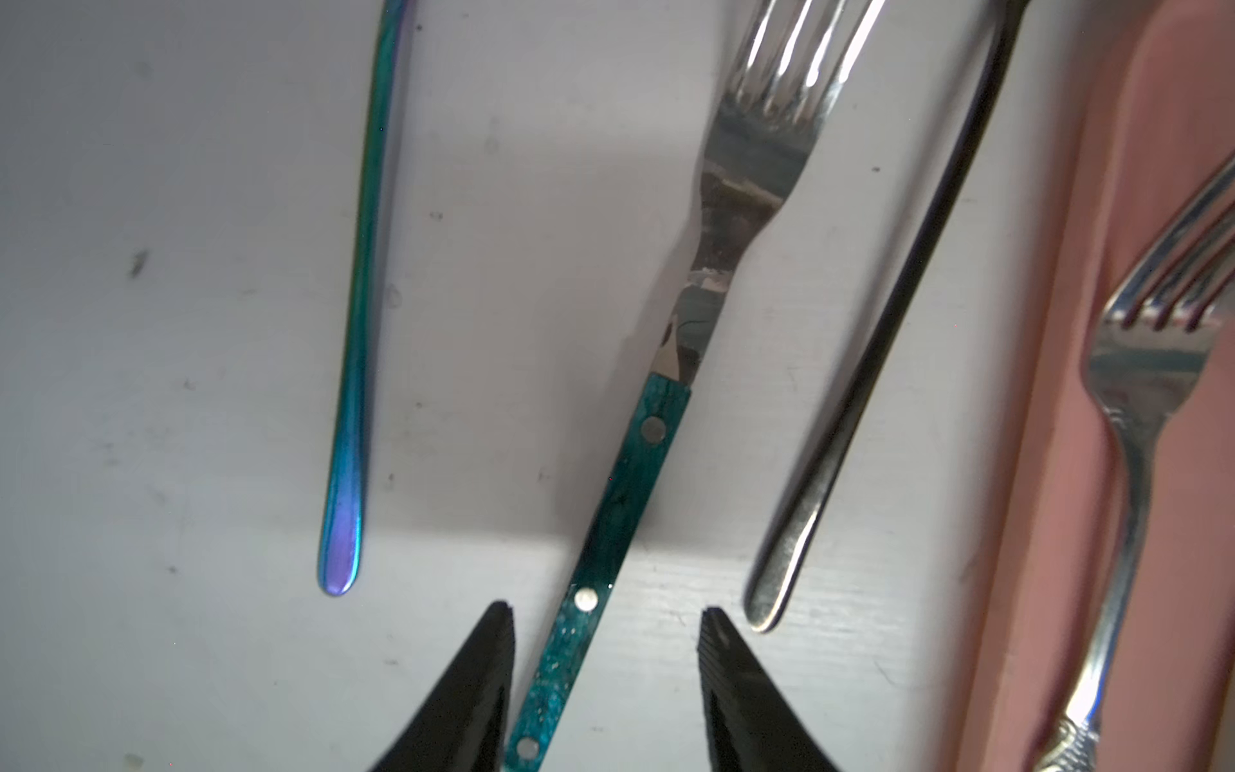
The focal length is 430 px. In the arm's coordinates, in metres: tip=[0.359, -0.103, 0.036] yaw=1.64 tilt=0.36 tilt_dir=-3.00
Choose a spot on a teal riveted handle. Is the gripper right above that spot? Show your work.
Teal riveted handle: pixel (662, 403)
Going straight down, the gripper lands at: (612, 573)
Error right in the picture ≈ 0.013 m
Error up in the picture ≈ 0.043 m
Picture right, in the arm's axes = (cos(yaw), sin(yaw)) = (cos(1.64), sin(1.64)) = (-0.069, 0.998)
Picture up, in the arm's axes = (-sin(yaw), cos(yaw)) = (-0.998, -0.069)
Move = error right × picture right + error up × picture up = 0.013 × (-0.069, 0.998) + 0.043 × (-0.998, -0.069) = (-0.044, 0.010) m
New position = tip + move = (0.359, -0.103) + (-0.044, 0.010) = (0.315, -0.093) m
Distance to move = √((-0.044)² + 0.010²) = 0.045 m
Lined up (within 0.02 m)? 0.045 ≥ 0.02, so no
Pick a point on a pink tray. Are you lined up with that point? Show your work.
Pink tray: pixel (1039, 634)
Going straight down, the gripper lands at: (612, 573)
Error right in the picture ≈ 0.113 m
Error up in the picture ≈ -0.016 m
Picture right, in the arm's axes = (cos(yaw), sin(yaw)) = (cos(1.64), sin(1.64)) = (-0.069, 0.998)
Picture up, in the arm's axes = (-sin(yaw), cos(yaw)) = (-0.998, -0.069)
Move = error right × picture right + error up × picture up = 0.113 × (-0.069, 0.998) + (-0.016) × (-0.998, -0.069) = (0.008, 0.114) m
New position = tip + move = (0.359, -0.103) + (0.008, 0.114) = (0.367, 0.011) m
Distance to move = √(0.008² + 0.114²) = 0.114 m
Lined up (within 0.02 m)? 0.114 ≥ 0.02, so no
